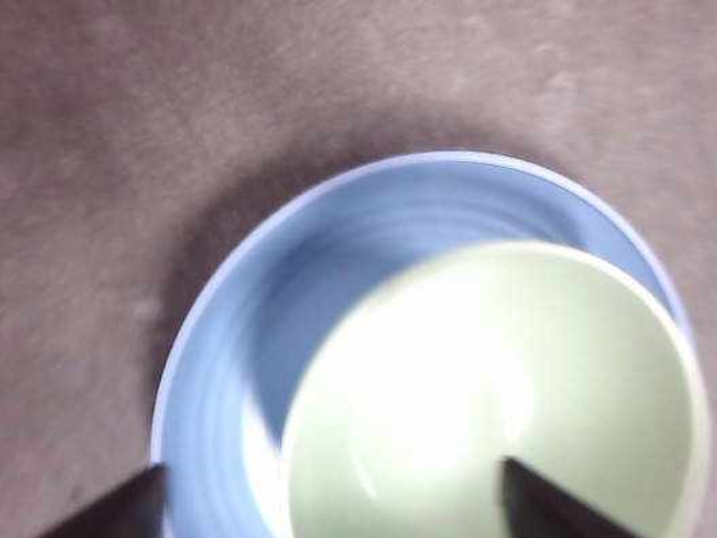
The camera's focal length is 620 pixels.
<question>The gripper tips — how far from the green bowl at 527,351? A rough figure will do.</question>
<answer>around 13 centimetres</answer>
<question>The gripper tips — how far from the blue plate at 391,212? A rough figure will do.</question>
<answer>around 12 centimetres</answer>
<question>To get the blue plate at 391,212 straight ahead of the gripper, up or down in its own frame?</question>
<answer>up</answer>
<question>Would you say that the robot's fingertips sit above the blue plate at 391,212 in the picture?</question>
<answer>no</answer>
